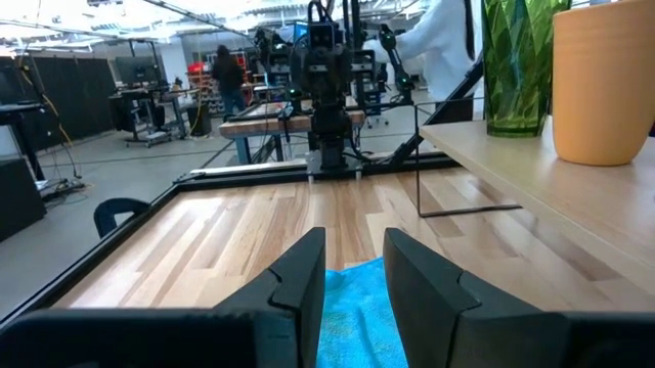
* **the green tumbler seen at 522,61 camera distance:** 0.36 metres
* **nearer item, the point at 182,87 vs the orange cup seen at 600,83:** The orange cup seen at 600,83
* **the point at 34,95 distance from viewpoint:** 3.63 metres
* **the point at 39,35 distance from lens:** 4.12 metres
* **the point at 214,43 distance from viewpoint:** 4.61 metres
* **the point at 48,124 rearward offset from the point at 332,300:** 3.39 metres
